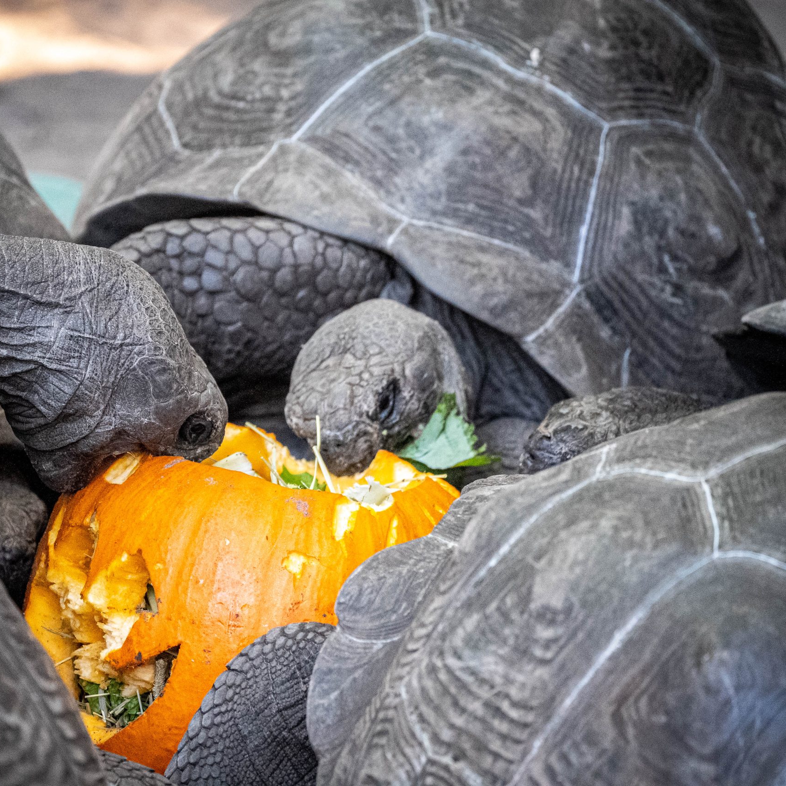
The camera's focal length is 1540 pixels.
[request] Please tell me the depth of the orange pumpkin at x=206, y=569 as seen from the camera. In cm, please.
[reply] About 100.6 cm.
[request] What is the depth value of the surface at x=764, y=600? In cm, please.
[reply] Close to 74.4 cm.
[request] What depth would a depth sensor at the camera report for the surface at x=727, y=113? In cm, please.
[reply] Maybe 146.3 cm.
